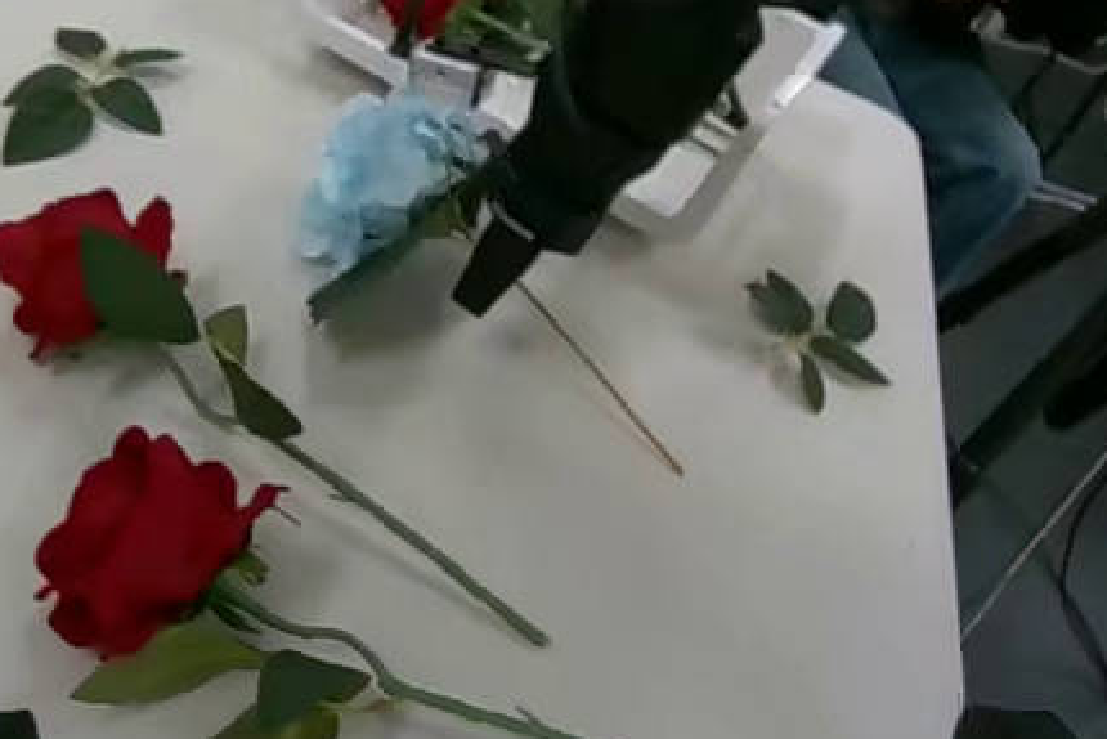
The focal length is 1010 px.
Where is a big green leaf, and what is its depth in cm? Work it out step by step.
Position in the image: (132, 294)
Edge pixels: (97, 229), (165, 344)
Span in the image = sqrt((165 - 97)^2 + (344 - 229)^2) = 134 px
Physical span ≈ 6.0 cm
Depth = focal length * physical span / span in the image = 1010 * 6.0 / 134 = 45.2 cm
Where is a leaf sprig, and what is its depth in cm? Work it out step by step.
Position in the image: (55, 112)
Edge pixels: (6, 96), (150, 96)
Span in the image = 150 - 6 = 144 px
Physical span ≈ 8.7 cm
Depth = focal length * physical span / span in the image = 1010 * 8.7 / 144 = 61.0 cm
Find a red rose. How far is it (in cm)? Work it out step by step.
Position in the image: (140, 539)
Edge pixels: (79, 645), (193, 465)
Span in the image = sqrt((193 - 79)^2 + (645 - 465)^2) = 213 px
Physical span ≈ 7.7 cm
Depth = focal length * physical span / span in the image = 1010 * 7.7 / 213 = 36.5 cm
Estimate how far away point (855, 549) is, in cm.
54.7
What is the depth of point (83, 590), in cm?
35.6
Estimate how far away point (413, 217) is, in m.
0.56
